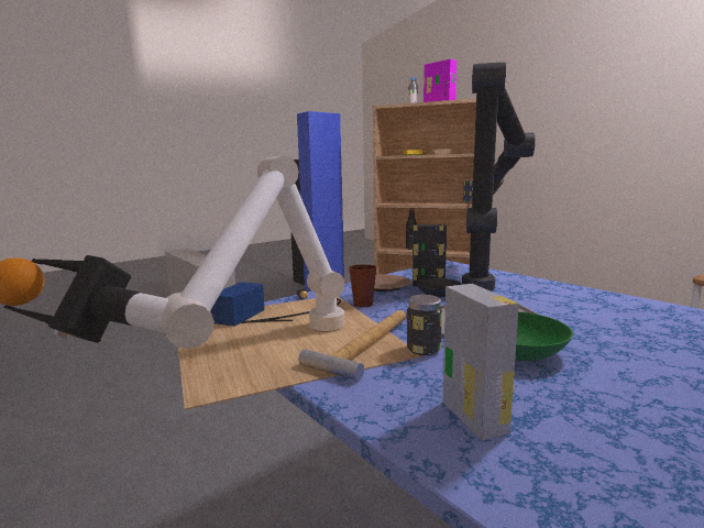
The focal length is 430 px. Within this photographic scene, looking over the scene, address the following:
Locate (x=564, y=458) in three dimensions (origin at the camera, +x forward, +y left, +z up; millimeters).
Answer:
(480, -239, -218)

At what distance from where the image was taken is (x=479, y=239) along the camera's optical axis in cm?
109.9

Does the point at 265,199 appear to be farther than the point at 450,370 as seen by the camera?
Yes

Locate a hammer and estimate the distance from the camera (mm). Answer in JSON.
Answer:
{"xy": [350, 350], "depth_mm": 719}

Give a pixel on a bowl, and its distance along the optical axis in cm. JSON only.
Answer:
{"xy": [436, 284], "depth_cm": 114.5}

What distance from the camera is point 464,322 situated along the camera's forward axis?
52.6 cm

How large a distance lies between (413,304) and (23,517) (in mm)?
1342

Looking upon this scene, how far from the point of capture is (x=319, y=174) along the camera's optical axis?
2.350 m

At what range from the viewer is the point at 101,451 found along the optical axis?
152.2 cm

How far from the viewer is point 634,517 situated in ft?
1.307

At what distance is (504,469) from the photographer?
46.5 centimetres

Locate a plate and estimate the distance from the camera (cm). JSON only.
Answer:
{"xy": [391, 283], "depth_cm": 120.2}

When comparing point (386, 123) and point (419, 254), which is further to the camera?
point (386, 123)

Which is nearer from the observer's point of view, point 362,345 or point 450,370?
point 450,370

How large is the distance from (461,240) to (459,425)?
6.412ft

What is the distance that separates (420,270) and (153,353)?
1.786m

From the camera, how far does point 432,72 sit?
7.124 feet

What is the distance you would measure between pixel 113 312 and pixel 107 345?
2.253 m

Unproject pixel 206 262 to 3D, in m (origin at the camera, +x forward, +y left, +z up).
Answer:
(0.571, 0.194, 0.002)

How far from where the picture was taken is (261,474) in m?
1.390

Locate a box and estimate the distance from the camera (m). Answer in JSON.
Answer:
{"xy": [480, 358], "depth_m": 0.501}
